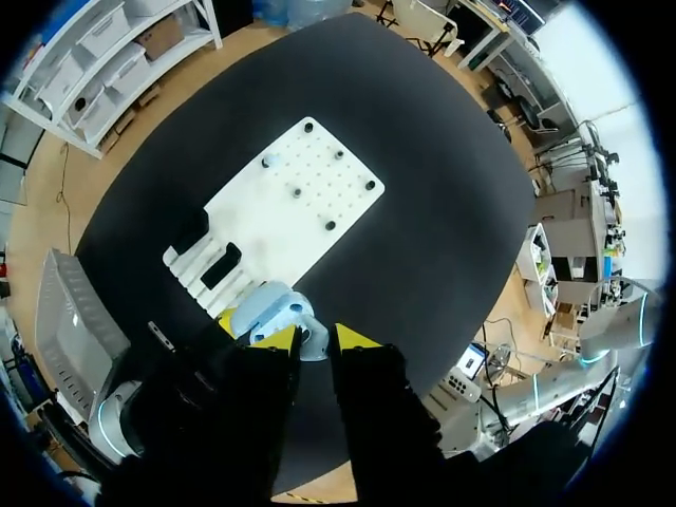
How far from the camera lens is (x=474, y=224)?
33.5cm

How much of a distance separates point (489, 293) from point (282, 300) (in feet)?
1.323

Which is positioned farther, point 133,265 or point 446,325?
point 446,325

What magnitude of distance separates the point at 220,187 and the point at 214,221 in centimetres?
4.9

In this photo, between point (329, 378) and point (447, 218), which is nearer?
point (329, 378)

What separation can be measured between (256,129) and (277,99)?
65 millimetres

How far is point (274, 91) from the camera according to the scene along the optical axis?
0.293 meters

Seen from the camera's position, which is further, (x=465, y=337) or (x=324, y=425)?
(x=465, y=337)

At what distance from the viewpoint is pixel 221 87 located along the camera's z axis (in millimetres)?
280

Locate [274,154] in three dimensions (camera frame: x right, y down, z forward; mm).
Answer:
(-69, -126, 284)

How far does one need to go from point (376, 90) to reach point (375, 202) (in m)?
0.217

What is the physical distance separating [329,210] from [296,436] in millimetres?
371

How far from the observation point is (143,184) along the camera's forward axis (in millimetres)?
258

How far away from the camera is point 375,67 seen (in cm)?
32.3

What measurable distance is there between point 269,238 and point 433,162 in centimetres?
29.0

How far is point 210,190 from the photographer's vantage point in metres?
0.275

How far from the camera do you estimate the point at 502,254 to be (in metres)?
0.347

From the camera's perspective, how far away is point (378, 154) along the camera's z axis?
0.311 m

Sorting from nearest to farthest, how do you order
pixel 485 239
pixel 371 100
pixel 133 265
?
pixel 133 265
pixel 371 100
pixel 485 239

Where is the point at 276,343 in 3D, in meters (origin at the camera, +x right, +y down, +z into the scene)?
(-0.021, 0.042, 0.088)

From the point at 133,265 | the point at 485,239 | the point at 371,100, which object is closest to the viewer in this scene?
the point at 133,265

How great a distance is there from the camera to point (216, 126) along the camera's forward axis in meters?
0.278

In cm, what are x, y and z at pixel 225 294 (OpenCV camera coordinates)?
(-12.9, 6.2, 26.7)
